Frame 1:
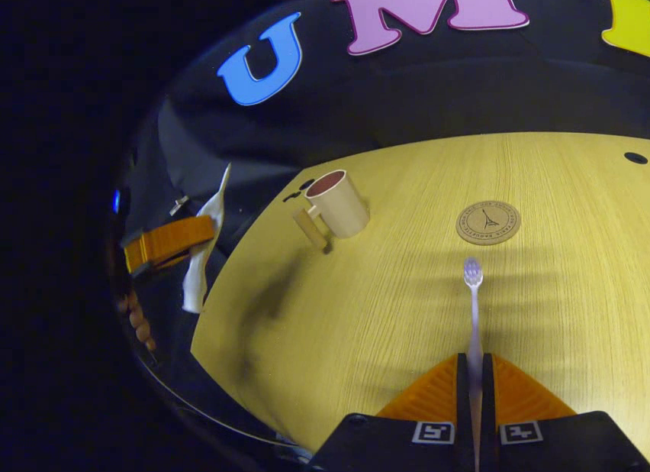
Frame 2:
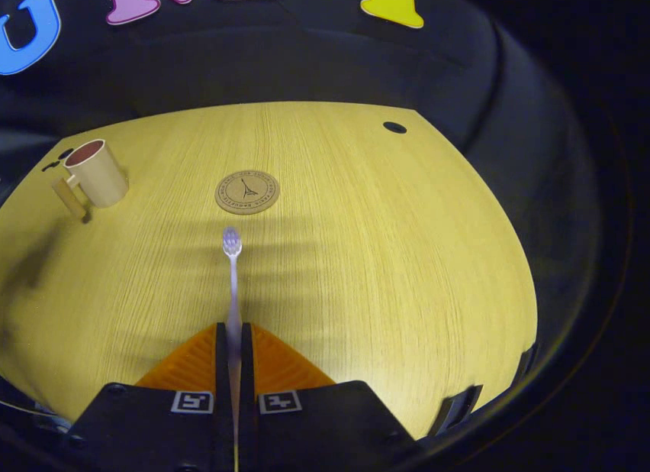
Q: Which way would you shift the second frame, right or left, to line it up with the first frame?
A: Right
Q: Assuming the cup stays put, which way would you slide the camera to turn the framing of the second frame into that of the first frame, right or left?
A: Left
